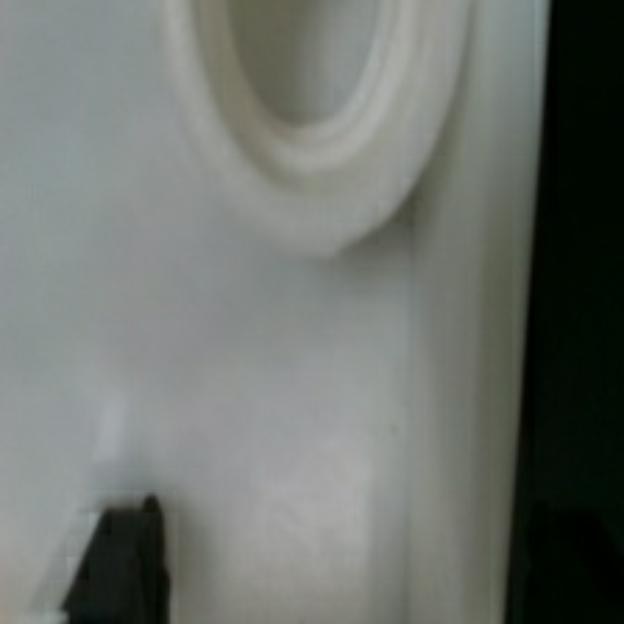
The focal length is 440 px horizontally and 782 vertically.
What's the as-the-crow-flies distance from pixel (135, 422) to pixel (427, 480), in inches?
2.3 inches

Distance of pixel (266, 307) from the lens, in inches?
3.2 inches

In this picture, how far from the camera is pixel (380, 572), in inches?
3.7 inches

